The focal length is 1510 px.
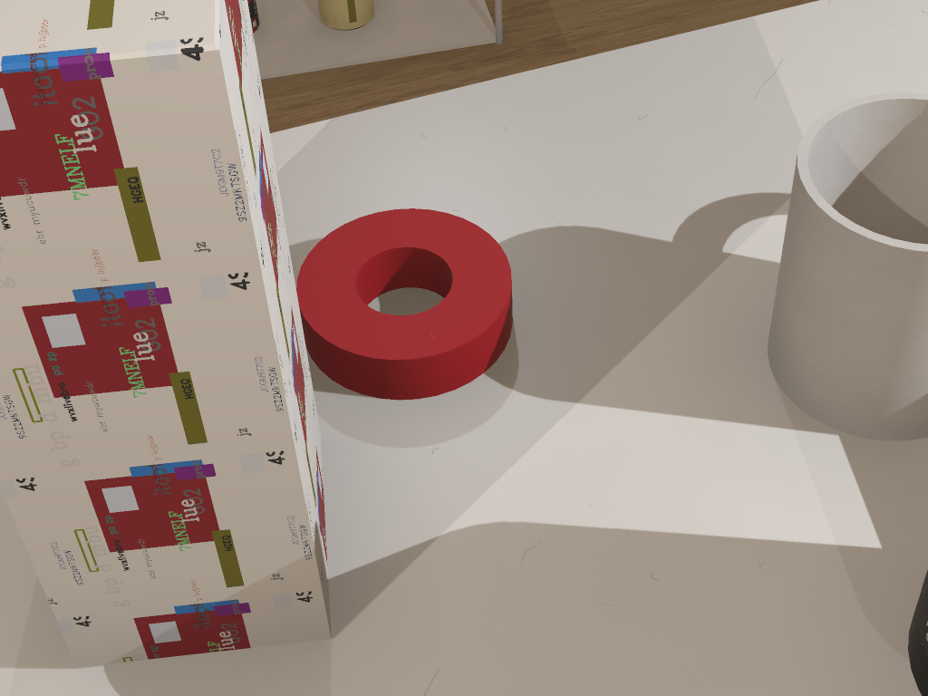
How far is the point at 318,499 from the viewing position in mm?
431

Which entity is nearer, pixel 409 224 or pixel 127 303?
pixel 127 303

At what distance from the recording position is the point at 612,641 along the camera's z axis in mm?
421

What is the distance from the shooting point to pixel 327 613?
41.9cm

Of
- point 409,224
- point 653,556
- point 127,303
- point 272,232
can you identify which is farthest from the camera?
point 409,224

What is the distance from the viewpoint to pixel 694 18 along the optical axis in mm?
2209

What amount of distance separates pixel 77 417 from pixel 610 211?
0.820 ft

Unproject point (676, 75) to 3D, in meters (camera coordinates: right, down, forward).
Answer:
(0.084, -0.107, 0.595)

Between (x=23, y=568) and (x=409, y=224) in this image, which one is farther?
(x=409, y=224)

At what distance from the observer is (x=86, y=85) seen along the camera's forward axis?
0.281 meters

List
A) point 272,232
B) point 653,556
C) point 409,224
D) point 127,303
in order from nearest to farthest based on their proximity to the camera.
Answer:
1. point 127,303
2. point 272,232
3. point 653,556
4. point 409,224

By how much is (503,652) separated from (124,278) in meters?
0.165

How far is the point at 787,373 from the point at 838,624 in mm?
87

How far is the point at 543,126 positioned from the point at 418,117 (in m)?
0.049

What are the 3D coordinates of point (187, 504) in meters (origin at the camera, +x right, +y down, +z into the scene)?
(-0.068, 0.039, 0.374)

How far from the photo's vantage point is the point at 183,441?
1.169 ft

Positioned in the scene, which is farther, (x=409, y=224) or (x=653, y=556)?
(x=409, y=224)

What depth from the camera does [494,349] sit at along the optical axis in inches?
19.27

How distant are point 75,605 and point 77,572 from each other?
0.050 ft

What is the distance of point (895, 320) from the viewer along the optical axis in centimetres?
42.8

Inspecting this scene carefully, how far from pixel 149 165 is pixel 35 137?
0.022m

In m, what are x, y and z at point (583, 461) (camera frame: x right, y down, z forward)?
(0.037, 0.035, 0.465)

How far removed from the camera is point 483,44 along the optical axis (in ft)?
7.169
